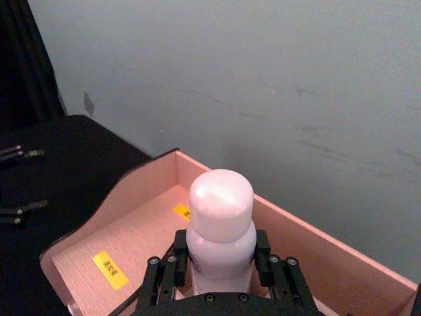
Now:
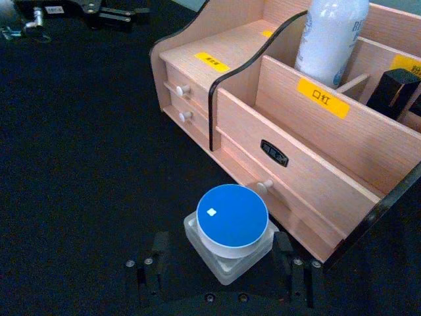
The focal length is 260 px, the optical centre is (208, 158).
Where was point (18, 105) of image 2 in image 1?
out of view
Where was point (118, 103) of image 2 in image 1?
[14, 296]
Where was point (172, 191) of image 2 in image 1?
out of view
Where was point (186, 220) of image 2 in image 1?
out of view
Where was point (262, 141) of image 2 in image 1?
out of view
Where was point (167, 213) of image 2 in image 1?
out of view
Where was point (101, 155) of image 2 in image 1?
out of view
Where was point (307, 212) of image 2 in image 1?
out of view
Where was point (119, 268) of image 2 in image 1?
out of view
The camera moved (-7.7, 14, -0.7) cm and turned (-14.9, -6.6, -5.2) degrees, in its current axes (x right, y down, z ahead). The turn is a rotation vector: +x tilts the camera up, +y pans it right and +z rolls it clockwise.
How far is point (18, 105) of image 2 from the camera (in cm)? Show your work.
Match in image 1: out of view, so can't triangulate
Depth by eye ≈ 37.8 cm
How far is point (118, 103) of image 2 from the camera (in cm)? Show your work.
Match in image 1: (14, 296)
Lens distortion: small
Without the rotation = (14, 296) rotated by (14.9, 6.6, 5.2) degrees = (64, 198)
Shift in y = 198 - 103 = 95 px
Pixels from centre = 198 - 158 = 40 px
Depth = (focal length · move down - pixels from centre · move ahead) / shift = (260 · 14 - 40 · (-0.7)) / 95 = (3640 - (-28)) / 95 = 3668 / 95 = 38.6 cm
